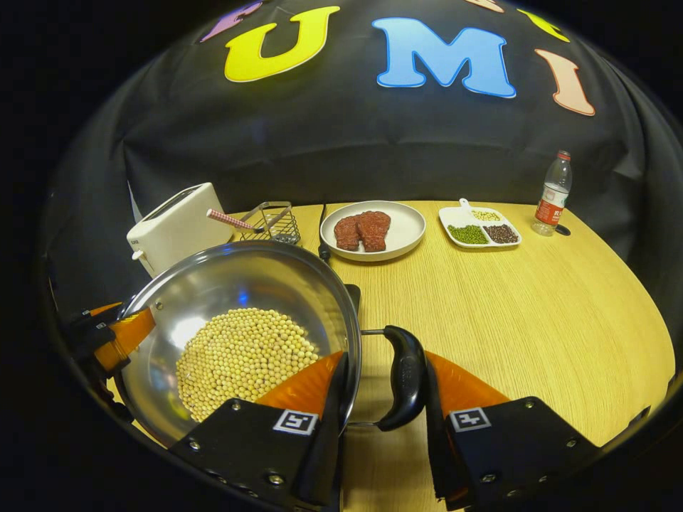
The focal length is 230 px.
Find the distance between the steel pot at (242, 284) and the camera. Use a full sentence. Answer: Along the camera's viewing axis, the steel pot at (242, 284) is 10.2 inches out.
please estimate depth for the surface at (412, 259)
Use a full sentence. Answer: From the viewpoint of this photo, the surface at (412, 259) is 15.1 inches away.
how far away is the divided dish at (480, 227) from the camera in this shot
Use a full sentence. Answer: The image puts the divided dish at (480, 227) at a depth of 15.9 inches.
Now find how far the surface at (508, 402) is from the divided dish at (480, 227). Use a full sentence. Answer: The divided dish at (480, 227) and the surface at (508, 402) sit about 17.2 inches from each other.
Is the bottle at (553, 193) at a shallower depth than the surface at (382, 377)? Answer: nope
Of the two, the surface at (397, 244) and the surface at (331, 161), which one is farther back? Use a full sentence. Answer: In this photo, of the surface at (397, 244) and the surface at (331, 161), the more distant one is the surface at (331, 161).
